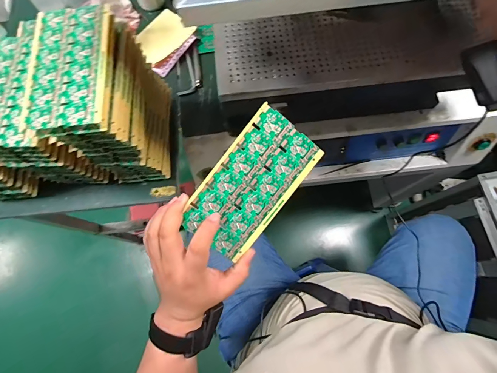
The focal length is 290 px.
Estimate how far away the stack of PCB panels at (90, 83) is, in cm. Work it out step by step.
Edge pixels: (103, 5), (103, 168)
Physical size ≈ 25.6 cm
Size in pixels = 168 - 5 = 163 px
Distance from the camera = focal length · physical size / size in pixels = 290 · 25.6 / 163 = 45.5 cm
